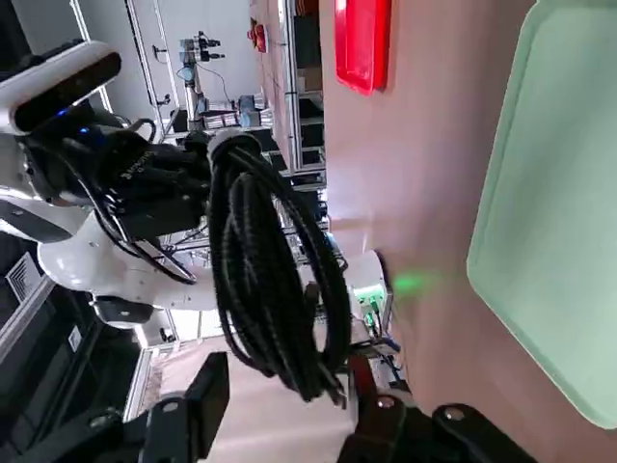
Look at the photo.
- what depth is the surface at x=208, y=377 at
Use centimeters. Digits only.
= 12.5
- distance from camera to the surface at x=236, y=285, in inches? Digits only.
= 7.7
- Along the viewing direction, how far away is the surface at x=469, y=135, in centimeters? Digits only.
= 54.7
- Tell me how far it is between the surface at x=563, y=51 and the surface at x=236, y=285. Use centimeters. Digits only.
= 39.8
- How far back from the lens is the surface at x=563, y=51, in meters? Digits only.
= 0.369
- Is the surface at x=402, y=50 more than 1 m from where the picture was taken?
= No.
